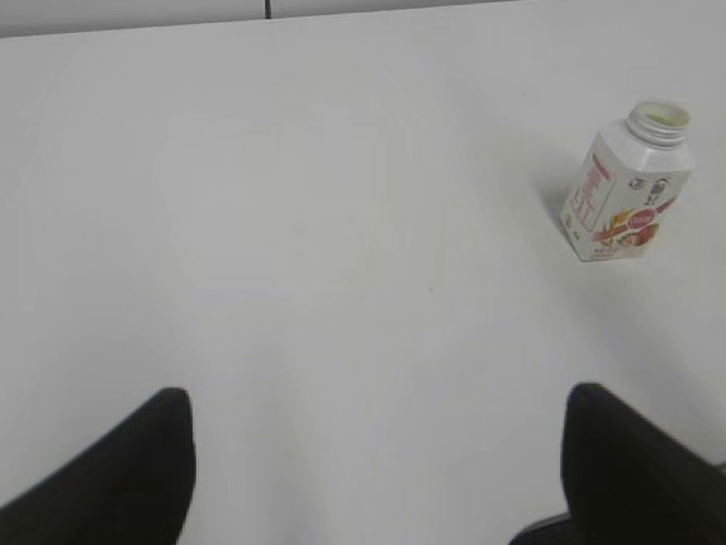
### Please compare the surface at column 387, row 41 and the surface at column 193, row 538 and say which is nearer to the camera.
The surface at column 193, row 538.

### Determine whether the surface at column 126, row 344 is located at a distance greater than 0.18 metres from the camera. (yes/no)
Yes.

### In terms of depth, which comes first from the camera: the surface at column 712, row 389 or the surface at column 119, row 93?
The surface at column 712, row 389.

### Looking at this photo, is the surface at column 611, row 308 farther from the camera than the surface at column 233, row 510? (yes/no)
Yes.

